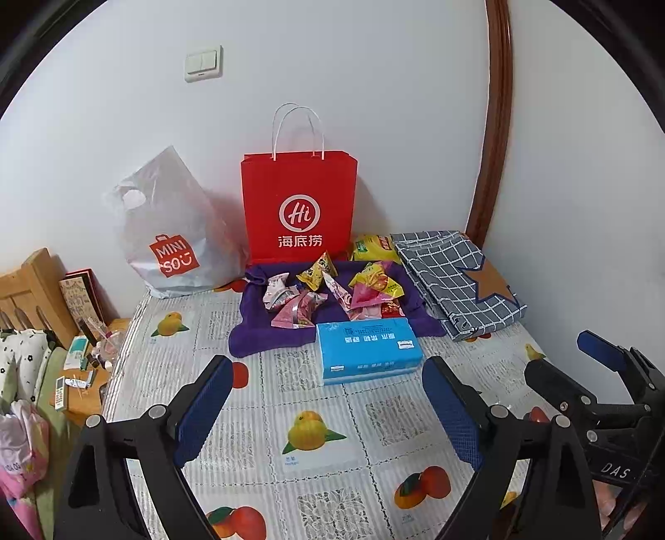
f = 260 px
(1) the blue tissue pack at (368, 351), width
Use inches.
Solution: 3.7 in
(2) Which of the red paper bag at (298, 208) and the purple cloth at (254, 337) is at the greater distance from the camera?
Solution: It would be the red paper bag.
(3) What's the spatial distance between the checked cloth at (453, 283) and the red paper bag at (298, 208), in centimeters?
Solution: It's about 39.9 cm.
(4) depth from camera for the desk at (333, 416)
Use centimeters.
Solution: Roughly 33.4 cm.
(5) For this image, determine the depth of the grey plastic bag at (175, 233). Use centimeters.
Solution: About 41.7 cm from the camera.
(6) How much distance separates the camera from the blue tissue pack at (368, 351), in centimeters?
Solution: 36.1 cm.
